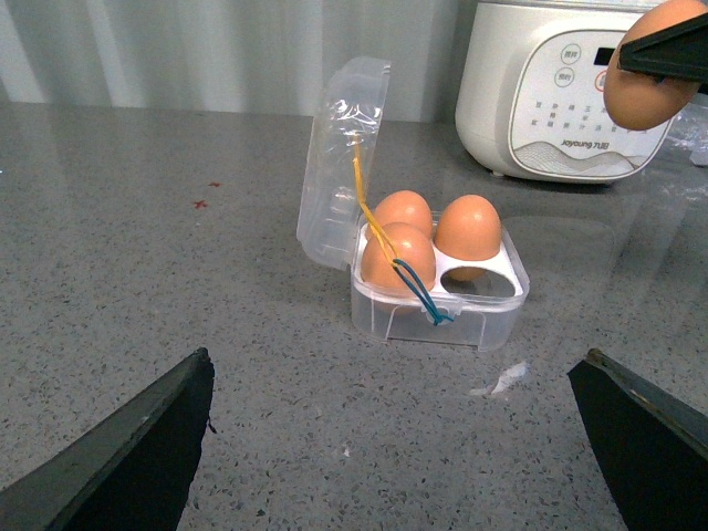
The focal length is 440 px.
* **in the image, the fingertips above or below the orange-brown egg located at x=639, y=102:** Below
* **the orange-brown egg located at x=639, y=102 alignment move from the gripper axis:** Right: 125 millimeters, then up: 36 millimeters
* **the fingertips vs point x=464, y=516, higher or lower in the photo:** Higher
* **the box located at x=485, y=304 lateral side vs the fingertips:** Right
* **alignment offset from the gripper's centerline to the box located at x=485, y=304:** Right: 59 millimeters, then down: 59 millimeters
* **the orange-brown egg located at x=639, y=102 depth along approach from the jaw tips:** 138 millimeters
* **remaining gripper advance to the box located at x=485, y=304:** 111 millimeters
